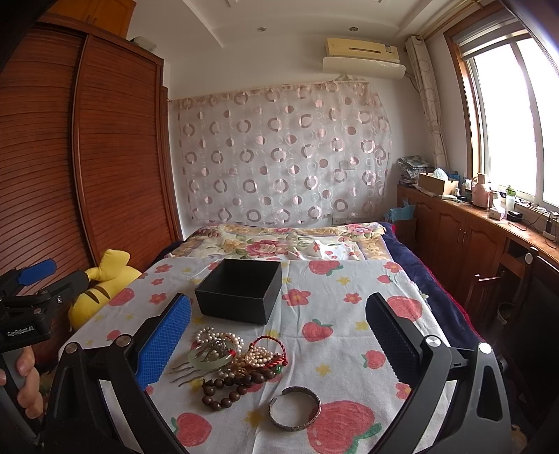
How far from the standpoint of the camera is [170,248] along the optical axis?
130.9 cm

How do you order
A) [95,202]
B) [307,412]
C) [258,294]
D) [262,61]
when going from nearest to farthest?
[307,412] → [258,294] → [95,202] → [262,61]

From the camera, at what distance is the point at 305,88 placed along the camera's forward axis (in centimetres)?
180.8

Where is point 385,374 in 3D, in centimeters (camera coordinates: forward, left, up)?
(21.5, -14.1, -18.4)

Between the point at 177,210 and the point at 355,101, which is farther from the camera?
the point at 177,210

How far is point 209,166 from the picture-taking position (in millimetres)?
2173

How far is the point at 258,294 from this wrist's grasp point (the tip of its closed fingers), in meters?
0.28

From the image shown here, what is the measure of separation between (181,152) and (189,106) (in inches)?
21.77

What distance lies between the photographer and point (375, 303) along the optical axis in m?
0.09

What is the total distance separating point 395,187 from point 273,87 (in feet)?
5.49

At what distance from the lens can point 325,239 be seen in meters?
1.37

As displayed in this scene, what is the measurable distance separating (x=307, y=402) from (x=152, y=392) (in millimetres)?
208

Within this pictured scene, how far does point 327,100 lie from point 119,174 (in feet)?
6.40

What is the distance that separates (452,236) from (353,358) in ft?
4.82

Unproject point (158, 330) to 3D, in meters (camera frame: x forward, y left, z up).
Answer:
(0.078, 0.053, -0.042)

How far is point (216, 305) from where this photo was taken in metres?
0.34

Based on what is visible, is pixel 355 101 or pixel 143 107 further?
pixel 355 101

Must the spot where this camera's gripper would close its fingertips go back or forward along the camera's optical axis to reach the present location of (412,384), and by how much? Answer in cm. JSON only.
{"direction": "back", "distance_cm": 7.6}

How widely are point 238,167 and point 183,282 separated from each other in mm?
1879

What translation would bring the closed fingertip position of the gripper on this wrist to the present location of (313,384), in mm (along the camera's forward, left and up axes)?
(94, -43, -152)

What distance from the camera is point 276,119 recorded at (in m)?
1.96

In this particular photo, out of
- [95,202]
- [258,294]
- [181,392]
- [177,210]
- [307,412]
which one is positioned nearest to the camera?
[307,412]

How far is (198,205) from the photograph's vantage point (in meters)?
2.33

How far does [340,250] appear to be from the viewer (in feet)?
3.94

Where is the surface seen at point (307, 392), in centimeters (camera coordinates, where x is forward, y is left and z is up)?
(21.0, -3.5, -19.0)

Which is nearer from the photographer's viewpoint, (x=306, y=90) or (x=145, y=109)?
(x=145, y=109)

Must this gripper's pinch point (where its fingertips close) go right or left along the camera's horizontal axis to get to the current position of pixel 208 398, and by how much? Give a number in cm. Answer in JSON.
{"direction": "left", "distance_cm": 8.6}
